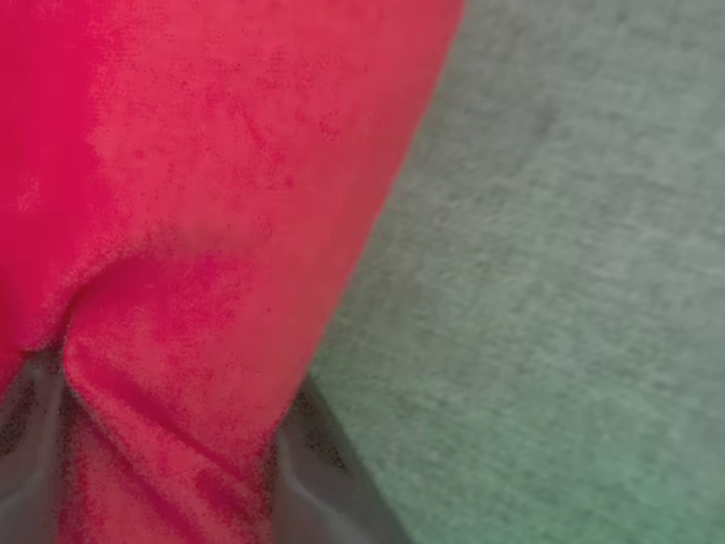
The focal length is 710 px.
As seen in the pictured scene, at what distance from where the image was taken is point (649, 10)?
9.7 cm

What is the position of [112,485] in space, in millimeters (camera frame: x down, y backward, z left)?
(30, -94, 33)

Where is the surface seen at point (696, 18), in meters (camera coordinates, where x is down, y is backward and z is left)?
(-0.030, -0.097, -0.038)

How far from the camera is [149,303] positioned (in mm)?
94

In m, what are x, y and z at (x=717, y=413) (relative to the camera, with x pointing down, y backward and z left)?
(0.016, -0.093, -0.038)

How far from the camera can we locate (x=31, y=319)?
0.320 feet

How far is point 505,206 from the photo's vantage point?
96 millimetres

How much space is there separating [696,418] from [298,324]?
0.045 m

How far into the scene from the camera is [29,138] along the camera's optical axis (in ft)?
0.309

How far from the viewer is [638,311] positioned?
3.71 inches

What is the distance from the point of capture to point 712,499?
0.093m

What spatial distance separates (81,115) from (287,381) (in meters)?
0.046

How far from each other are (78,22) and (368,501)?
70mm

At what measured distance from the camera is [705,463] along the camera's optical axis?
3.65 inches

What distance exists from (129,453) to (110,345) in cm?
1.5

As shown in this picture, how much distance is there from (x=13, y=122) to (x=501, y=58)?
66 mm

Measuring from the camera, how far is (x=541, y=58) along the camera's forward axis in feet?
0.318

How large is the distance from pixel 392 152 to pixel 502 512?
4.5 centimetres
